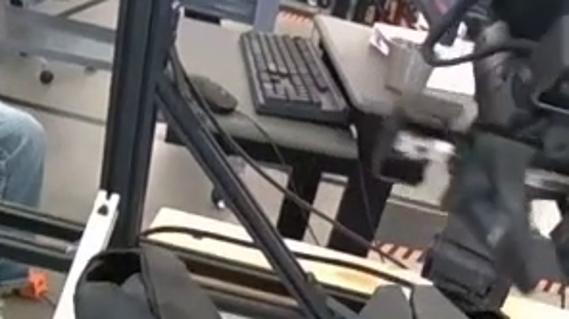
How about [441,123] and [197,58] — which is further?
[197,58]

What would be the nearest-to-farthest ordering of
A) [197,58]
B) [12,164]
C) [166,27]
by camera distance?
[166,27]
[197,58]
[12,164]

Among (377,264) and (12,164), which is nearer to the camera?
(377,264)

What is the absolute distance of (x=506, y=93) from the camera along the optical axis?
36.0 cm

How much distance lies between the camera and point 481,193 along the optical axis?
0.333 metres

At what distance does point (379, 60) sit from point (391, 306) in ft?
3.740

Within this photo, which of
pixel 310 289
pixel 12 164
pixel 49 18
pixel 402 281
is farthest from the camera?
pixel 49 18

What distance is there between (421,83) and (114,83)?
1.935 ft

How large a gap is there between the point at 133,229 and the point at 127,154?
0.276 ft

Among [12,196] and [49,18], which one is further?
[49,18]

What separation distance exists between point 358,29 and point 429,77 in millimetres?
398

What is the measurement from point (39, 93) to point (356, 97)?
2.292 meters

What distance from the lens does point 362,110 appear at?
0.979 meters

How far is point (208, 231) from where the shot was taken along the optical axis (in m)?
0.759

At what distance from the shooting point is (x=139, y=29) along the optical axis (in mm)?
543

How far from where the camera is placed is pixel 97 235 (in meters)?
0.597

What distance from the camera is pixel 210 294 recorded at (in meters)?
0.655

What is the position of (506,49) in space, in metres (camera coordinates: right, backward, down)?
(0.136, -0.376, -0.068)

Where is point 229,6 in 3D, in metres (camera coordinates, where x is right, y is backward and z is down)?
(-0.192, -2.362, -0.554)

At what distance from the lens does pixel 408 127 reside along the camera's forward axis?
13.48 inches

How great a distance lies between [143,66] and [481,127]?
1.056ft

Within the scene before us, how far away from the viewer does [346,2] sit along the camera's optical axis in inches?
122.42

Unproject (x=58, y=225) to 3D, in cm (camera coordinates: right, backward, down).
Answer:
(-24.2, -69.5, 7.3)
